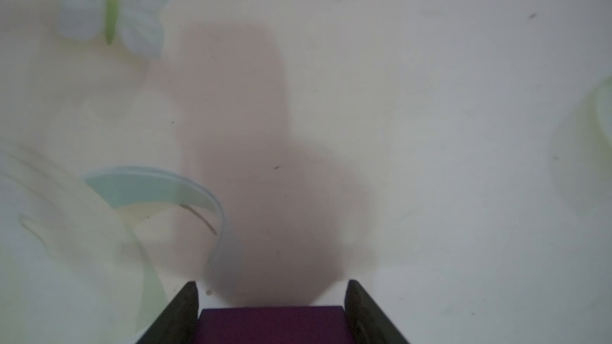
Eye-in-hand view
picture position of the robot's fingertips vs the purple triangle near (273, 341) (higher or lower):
higher
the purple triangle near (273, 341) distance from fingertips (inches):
0.6
